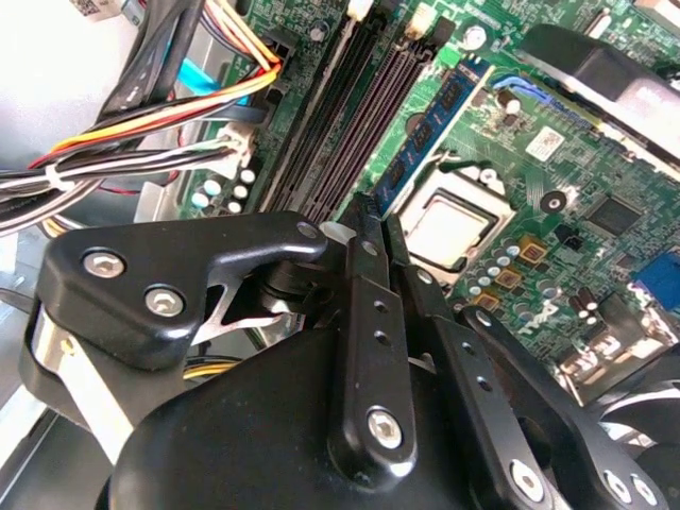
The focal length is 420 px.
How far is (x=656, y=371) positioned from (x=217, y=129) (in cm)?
21.6

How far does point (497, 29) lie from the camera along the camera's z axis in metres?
0.156

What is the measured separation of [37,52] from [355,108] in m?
0.140

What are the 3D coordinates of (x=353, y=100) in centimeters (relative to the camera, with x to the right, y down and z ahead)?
(0.6, -6.1, 17.1)

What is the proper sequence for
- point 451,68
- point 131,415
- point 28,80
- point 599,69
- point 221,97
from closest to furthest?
point 131,415 → point 599,69 → point 221,97 → point 451,68 → point 28,80

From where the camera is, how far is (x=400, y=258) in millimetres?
141

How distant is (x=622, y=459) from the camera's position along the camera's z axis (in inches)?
3.44

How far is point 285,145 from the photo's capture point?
0.180 meters

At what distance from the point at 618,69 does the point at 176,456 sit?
0.122 metres

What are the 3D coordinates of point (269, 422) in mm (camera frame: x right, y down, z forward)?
(-11, 27, 65)

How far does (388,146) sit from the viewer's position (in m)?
0.185

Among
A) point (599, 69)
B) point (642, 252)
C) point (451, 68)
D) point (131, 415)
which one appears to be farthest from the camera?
point (642, 252)

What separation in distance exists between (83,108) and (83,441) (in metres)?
0.181

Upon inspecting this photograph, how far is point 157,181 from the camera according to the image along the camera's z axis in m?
0.208

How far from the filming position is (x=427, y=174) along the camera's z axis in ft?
0.617

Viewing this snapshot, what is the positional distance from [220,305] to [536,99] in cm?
14.9

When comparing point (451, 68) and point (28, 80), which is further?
point (28, 80)

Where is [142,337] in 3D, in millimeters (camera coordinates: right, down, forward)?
(-32, 14, 68)

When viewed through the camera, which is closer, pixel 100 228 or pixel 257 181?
pixel 100 228

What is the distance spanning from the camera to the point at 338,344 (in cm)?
8.7

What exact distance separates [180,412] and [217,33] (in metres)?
0.109

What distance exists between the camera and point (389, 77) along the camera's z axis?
16.2 cm
